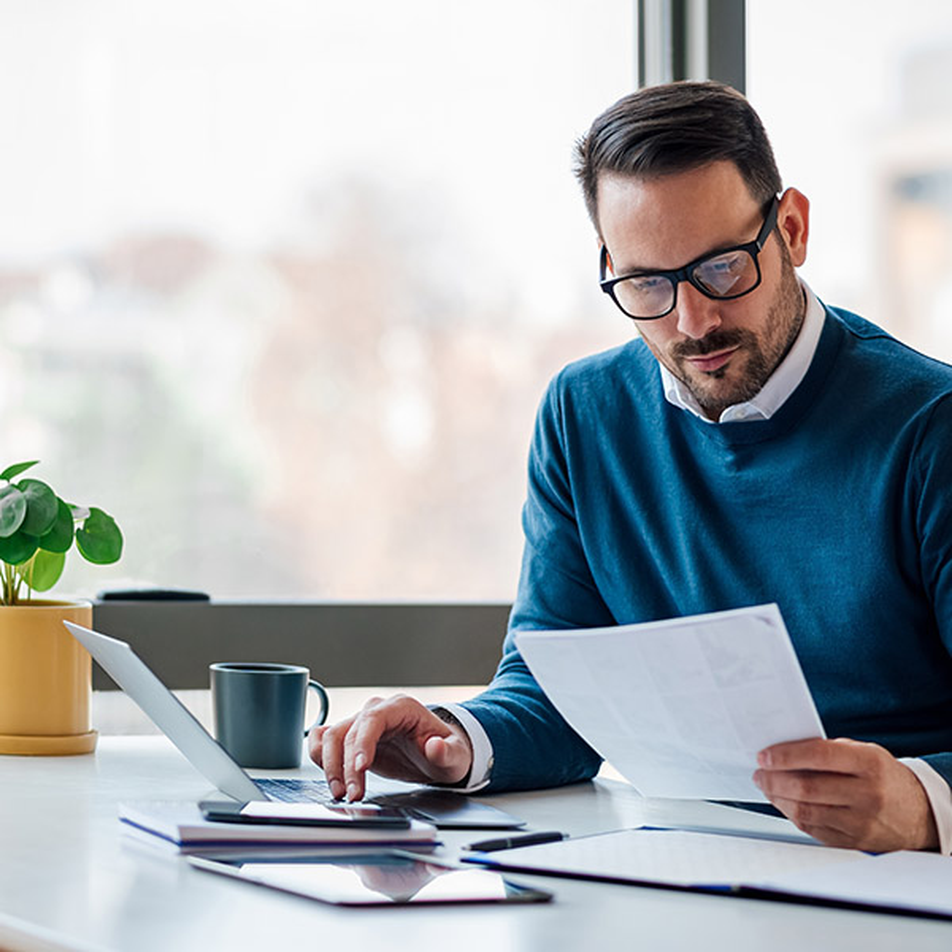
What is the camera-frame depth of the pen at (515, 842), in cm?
151.9
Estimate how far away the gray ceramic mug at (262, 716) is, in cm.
183.0
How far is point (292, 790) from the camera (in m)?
1.626
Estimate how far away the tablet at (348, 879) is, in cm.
141.8
